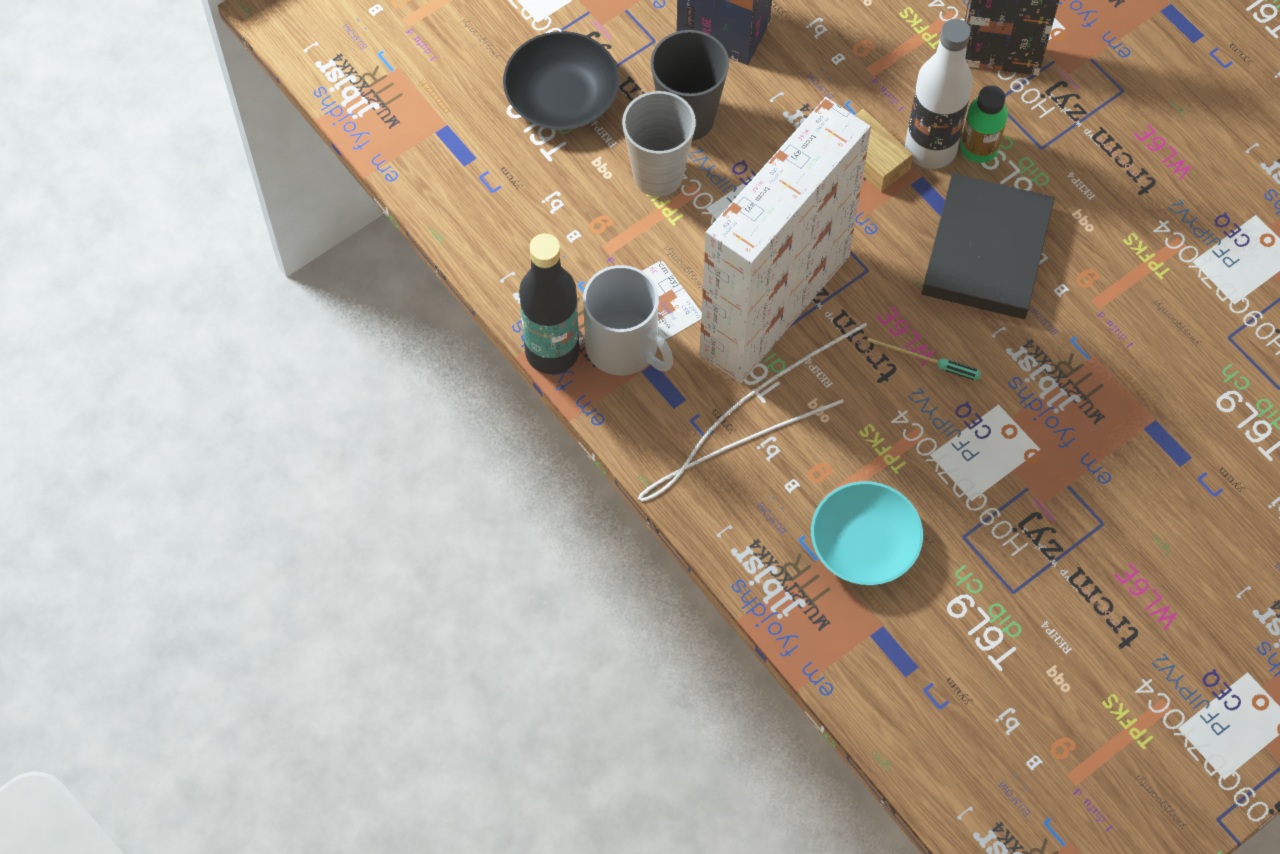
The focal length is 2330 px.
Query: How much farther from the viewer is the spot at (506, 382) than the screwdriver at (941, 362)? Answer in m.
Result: about 0.74 m
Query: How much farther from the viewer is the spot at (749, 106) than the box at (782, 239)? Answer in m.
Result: about 0.36 m
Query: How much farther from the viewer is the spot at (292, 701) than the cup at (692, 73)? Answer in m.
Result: about 0.42 m
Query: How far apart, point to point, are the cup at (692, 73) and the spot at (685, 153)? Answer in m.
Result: about 0.14 m
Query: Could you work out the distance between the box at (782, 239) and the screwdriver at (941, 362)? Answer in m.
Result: about 0.30 m
